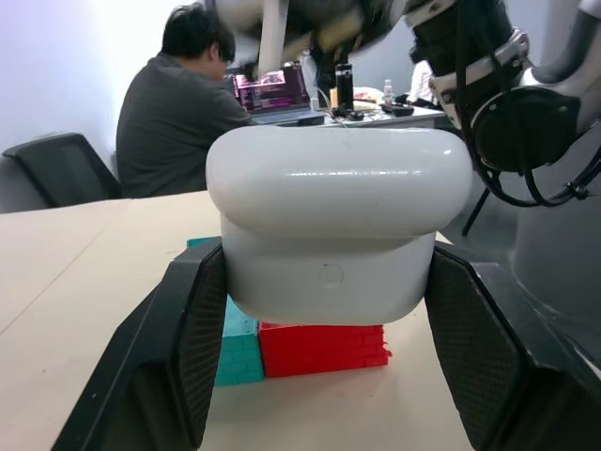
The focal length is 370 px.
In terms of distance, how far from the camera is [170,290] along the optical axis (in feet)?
0.226

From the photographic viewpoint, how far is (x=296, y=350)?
207 millimetres

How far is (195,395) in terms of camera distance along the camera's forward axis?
0.221 feet

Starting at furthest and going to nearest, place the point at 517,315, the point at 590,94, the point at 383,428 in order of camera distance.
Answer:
the point at 590,94
the point at 383,428
the point at 517,315

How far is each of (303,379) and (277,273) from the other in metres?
0.157

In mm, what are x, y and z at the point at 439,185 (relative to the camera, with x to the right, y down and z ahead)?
(27, -8, 72)

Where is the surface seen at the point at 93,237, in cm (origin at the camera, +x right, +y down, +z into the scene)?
(-26.9, 1.4, 47.7)

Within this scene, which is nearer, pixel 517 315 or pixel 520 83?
pixel 517 315

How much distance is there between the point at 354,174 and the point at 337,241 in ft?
0.054

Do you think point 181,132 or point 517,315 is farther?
point 181,132

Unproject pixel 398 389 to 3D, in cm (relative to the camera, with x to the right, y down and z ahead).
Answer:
(5.7, 9.4, 21.1)

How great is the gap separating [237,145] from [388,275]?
44 millimetres

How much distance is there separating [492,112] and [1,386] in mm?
391

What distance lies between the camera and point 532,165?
0.281 metres

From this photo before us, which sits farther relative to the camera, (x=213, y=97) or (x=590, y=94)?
(x=213, y=97)

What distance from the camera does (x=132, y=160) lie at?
36.65 inches

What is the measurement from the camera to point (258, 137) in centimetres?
7.8

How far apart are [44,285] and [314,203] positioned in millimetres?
398

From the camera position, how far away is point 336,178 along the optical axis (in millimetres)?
71

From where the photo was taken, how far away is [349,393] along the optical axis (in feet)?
0.689

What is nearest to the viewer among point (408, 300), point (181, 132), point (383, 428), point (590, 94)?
point (408, 300)

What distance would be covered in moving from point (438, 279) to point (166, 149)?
940 mm

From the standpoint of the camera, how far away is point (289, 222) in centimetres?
7.5
